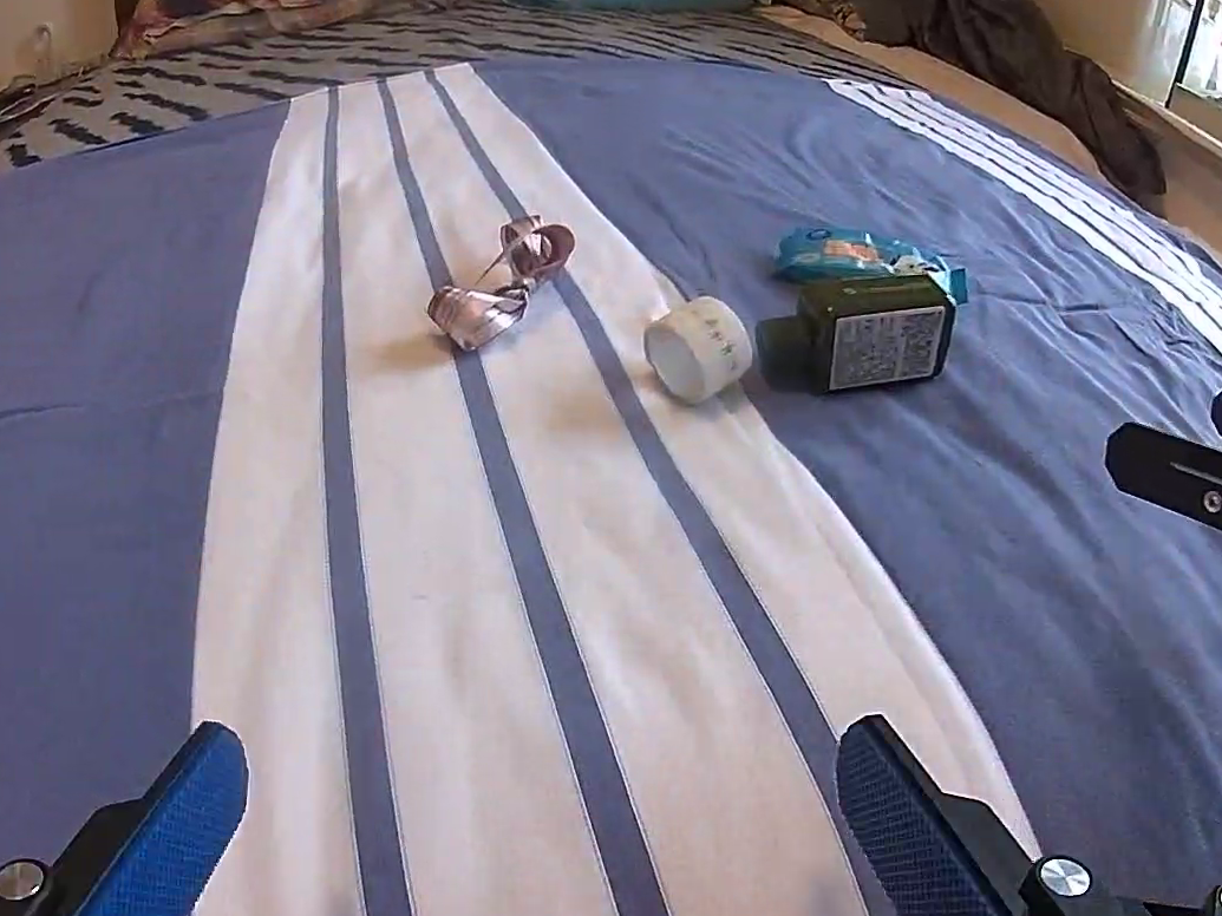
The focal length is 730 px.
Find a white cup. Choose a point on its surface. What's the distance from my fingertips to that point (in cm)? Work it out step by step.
Where the fingertips would meet: at (545, 713), depth ≈ 13.1 cm
White cup: at (698, 349), depth ≈ 24.6 cm
Ahead = object depth − fingertip depth = 24.6 − 13.1 = 11.5 cm
Right of the fingertips ≈ 5.3 cm
Down from the fingertips ≈ -9.5 cm
Straight-line distance = √(ahead² + right² + down²) = √(11.5² + 5.3² + (-9.5)²) = 15.8 cm
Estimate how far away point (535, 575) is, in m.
0.208
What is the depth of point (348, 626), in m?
0.195
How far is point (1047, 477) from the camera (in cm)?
23.1
